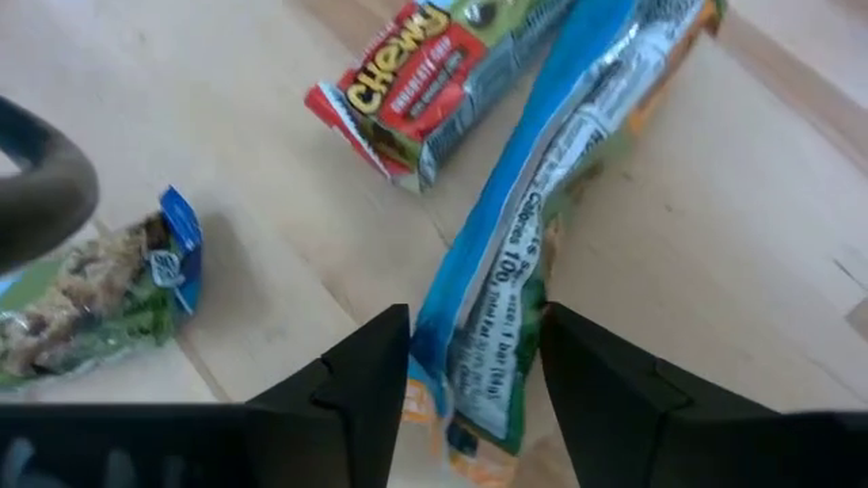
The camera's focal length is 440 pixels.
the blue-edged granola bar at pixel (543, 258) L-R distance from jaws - 1.3 centimetres right
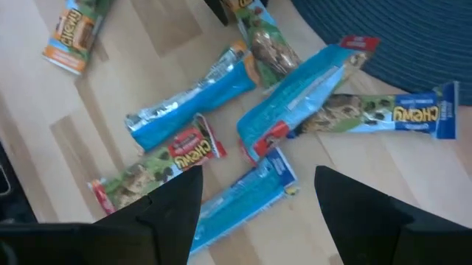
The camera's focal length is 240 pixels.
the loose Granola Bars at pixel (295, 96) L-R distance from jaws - 3.2 centimetres right
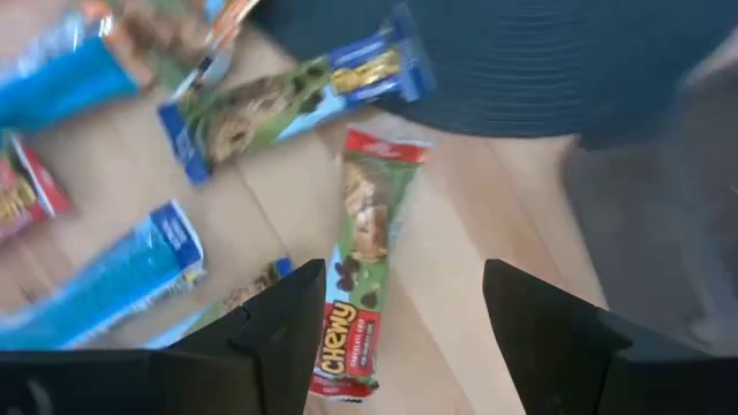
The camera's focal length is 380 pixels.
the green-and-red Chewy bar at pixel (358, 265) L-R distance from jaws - 1.6 centimetres left
